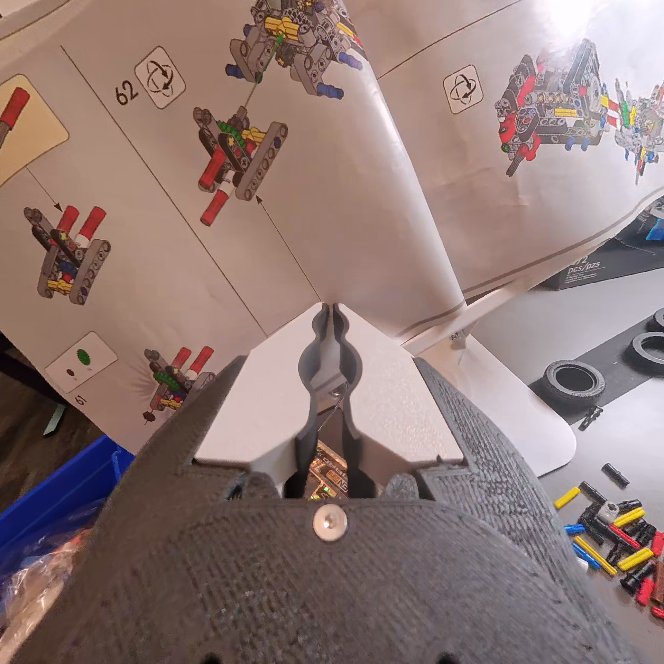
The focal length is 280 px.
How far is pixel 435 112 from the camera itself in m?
0.136

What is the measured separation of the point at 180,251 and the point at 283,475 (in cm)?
11.0

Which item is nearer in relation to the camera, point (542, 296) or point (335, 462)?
point (335, 462)

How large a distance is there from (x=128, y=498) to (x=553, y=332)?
39.8 cm

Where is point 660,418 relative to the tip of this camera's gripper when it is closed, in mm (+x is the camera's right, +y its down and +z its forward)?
(277, 87, 82)

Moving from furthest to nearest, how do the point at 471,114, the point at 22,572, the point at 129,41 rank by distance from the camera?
1. the point at 22,572
2. the point at 471,114
3. the point at 129,41

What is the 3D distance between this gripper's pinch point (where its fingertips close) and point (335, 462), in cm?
20.6

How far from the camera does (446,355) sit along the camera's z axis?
333mm

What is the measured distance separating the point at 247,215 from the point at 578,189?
175 mm

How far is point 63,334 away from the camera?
0.140 metres

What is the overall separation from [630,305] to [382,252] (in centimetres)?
35.8

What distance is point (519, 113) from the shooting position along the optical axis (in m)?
0.139

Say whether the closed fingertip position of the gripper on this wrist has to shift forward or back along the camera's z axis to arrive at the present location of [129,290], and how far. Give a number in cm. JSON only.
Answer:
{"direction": "back", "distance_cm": 2.1}

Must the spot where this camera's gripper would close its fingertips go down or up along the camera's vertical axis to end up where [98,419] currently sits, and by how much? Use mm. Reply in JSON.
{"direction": "down", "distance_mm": 64}

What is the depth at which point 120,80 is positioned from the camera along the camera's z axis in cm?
11.0

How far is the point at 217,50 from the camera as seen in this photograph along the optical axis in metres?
0.109

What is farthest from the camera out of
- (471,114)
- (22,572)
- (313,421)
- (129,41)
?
(22,572)

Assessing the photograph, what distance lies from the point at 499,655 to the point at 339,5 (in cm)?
19.6

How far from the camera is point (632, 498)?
0.678ft

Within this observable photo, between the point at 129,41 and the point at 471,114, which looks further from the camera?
the point at 471,114

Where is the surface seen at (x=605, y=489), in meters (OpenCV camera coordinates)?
(0.211, 0.121, 0.215)

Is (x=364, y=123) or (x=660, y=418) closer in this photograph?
(x=364, y=123)

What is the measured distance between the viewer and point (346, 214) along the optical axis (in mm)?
132

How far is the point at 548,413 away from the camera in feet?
0.854

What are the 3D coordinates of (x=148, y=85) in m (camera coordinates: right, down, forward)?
(-0.073, -0.098, 0.111)

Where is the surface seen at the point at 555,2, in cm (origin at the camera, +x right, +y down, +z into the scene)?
(10.8, -15.9, 13.5)

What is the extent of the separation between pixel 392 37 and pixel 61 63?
0.137 metres
